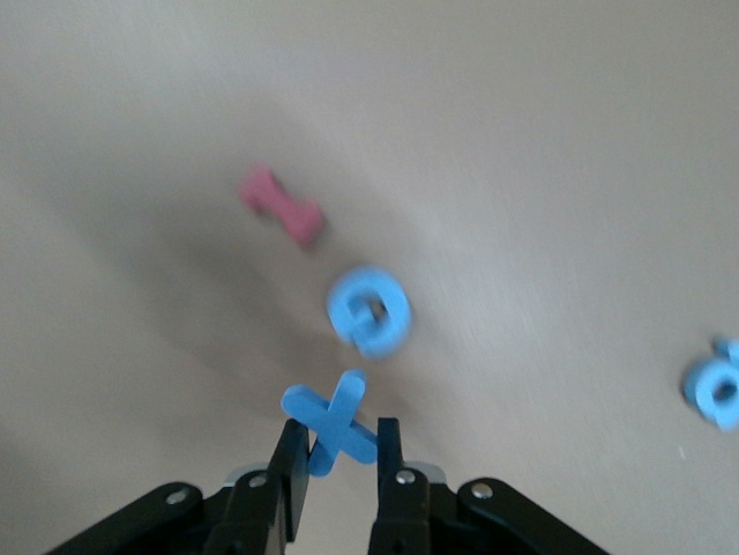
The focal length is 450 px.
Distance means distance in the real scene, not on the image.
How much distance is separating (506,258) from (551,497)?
0.10 m

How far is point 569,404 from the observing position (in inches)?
7.30

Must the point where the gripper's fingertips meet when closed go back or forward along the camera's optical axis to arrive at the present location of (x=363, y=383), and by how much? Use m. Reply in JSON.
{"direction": "back", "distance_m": 0.024}

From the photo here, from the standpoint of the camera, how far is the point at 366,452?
5.61 inches

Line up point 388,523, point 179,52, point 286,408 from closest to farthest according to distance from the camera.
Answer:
point 388,523 → point 286,408 → point 179,52

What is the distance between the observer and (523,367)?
184 mm

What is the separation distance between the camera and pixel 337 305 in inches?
6.94

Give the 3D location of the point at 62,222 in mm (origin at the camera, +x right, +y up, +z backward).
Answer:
(-124, 23, -177)

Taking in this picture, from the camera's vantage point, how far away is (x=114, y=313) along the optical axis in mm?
179

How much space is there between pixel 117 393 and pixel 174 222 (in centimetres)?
7.4

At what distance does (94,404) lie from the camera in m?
0.18

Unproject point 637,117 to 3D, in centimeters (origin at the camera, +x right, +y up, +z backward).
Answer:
(10.8, 6.6, -18.0)

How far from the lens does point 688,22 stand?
0.18 meters

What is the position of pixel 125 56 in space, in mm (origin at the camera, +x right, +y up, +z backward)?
(-97, 88, -174)

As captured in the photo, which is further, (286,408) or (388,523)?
(286,408)

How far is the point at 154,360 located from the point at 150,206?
0.203ft

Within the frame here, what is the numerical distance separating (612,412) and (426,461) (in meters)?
0.08

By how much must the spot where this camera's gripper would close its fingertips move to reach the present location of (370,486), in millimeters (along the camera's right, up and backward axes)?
(10, -26, -21)

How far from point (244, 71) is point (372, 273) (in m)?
0.10

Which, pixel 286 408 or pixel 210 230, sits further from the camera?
pixel 210 230

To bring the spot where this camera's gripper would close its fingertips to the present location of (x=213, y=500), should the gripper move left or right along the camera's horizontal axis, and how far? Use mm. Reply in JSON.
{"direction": "left", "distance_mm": 31}

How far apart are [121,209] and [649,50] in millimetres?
222

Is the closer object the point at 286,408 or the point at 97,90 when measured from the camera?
the point at 286,408

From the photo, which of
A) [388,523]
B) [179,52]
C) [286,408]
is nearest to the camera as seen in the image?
[388,523]

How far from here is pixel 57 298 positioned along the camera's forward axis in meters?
0.18

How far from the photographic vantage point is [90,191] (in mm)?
177

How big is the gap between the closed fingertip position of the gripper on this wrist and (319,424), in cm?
2.9
